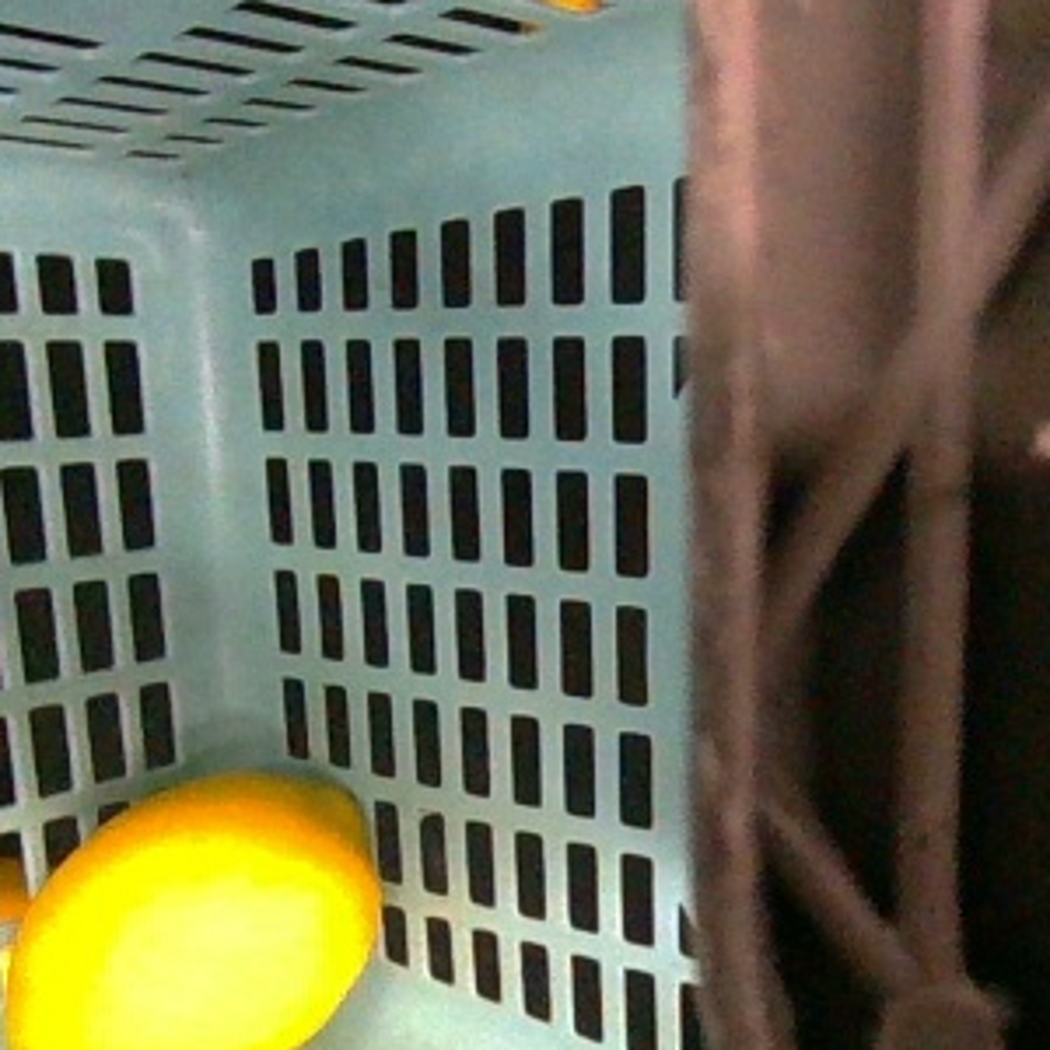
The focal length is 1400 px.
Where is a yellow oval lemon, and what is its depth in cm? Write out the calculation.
Position in the image: (183, 943)
Endpoints: (8, 945), (376, 945)
Size in the image = 376 − 8 = 368 px
True size ≈ 7.7 cm
Distance from the camera = focal length × true size ÷ size in the image = 1400 × 7.7 ÷ 368 = 29.3 cm
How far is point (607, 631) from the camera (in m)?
0.273
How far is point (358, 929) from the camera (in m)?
0.321
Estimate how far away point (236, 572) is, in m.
0.331
